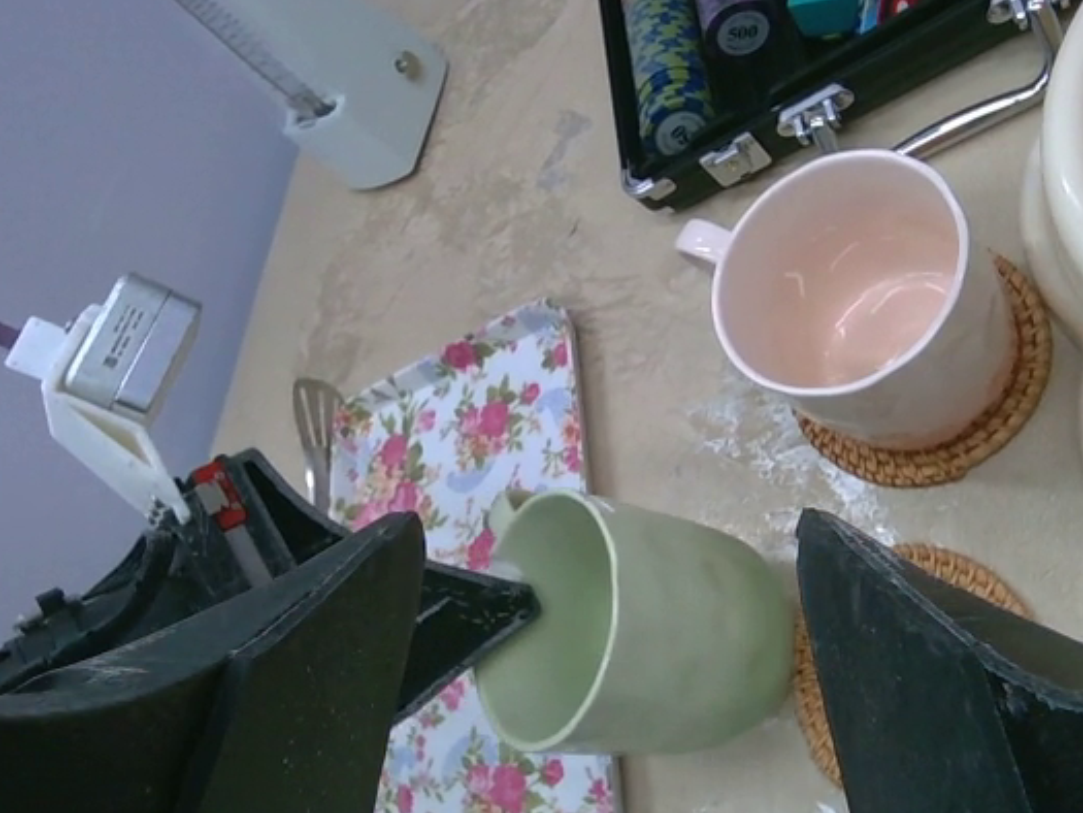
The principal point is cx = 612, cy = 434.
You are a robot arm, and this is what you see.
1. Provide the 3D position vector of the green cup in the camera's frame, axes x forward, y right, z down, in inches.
(9.8, 0.6, 2.6)
